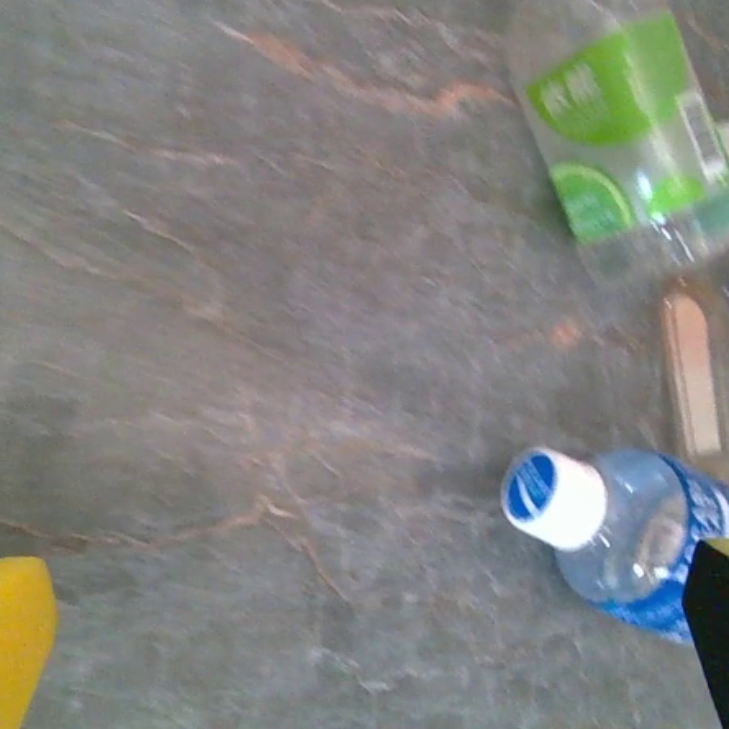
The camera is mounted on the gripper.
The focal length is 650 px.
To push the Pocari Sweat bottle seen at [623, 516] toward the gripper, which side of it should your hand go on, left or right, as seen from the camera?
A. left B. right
B
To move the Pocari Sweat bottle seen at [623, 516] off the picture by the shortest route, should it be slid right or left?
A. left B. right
B
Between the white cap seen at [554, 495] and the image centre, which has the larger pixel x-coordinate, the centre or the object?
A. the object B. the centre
A
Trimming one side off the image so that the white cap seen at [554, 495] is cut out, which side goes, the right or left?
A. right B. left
A
